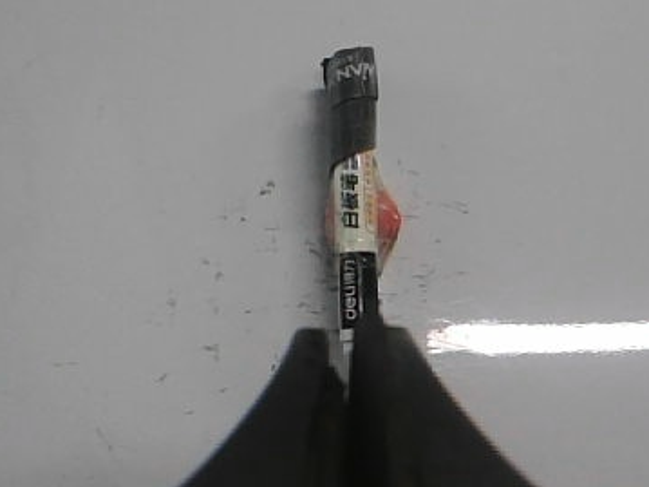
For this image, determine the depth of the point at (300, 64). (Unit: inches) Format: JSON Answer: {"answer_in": 14.3}
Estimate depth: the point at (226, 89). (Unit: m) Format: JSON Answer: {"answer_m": 0.363}
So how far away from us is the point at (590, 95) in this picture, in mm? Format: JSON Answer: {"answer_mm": 357}
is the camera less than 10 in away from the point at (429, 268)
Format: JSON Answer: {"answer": false}
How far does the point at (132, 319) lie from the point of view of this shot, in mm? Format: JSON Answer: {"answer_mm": 351}
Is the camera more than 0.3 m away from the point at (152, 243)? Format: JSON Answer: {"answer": true}
